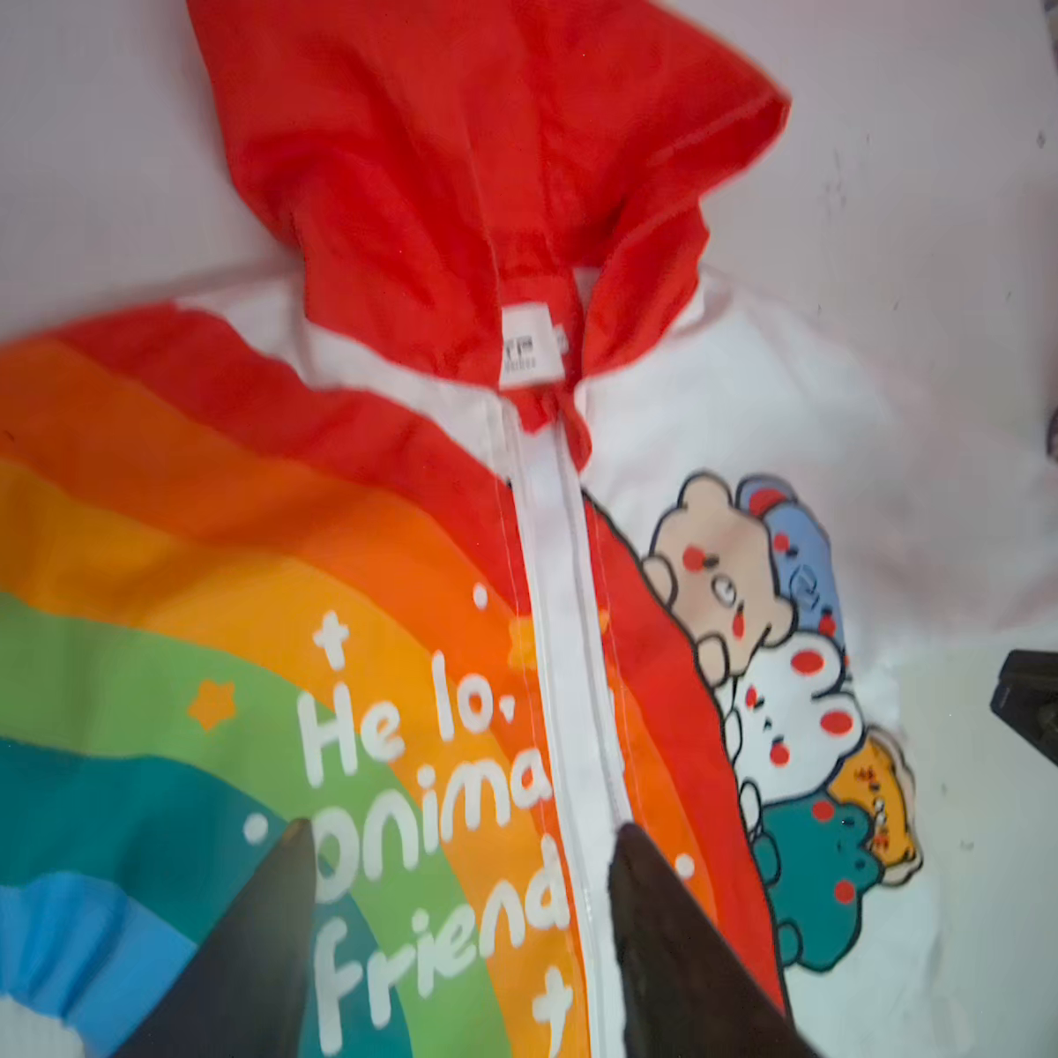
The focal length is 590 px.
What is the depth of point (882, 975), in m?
0.30
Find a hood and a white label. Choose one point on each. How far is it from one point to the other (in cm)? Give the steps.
Hood: at (454, 200), depth ≈ 22.4 cm
White label: at (531, 336), depth ≈ 25.7 cm
Gap in the image plane ≈ 5.1 cm
Depth gap = 25.7 - 22.4 = 3.3 cm
Distance = √(gap in the image plane² + depth gap²) = √(5.1² + 3.3²) = 6.1 cm
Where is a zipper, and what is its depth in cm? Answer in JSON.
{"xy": [577, 703], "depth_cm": 25.0}
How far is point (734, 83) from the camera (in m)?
0.26
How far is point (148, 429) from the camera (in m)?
0.20
